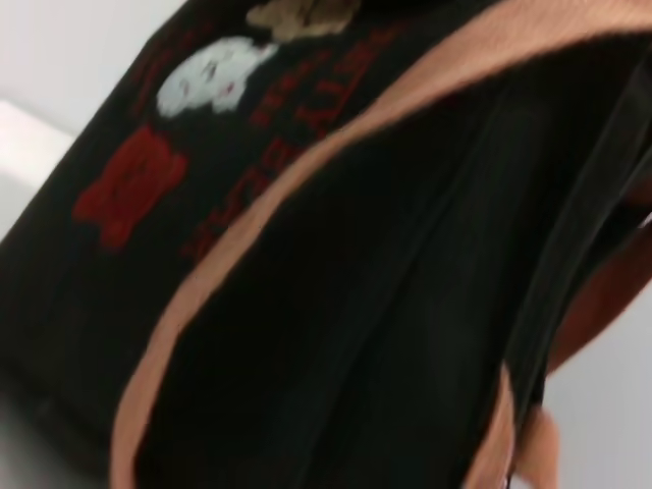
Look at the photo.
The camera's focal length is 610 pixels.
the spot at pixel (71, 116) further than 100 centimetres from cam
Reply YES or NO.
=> NO
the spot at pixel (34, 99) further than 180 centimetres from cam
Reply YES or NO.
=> NO
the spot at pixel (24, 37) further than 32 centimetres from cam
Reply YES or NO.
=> YES
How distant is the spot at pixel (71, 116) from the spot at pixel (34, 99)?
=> ~5.1 centimetres
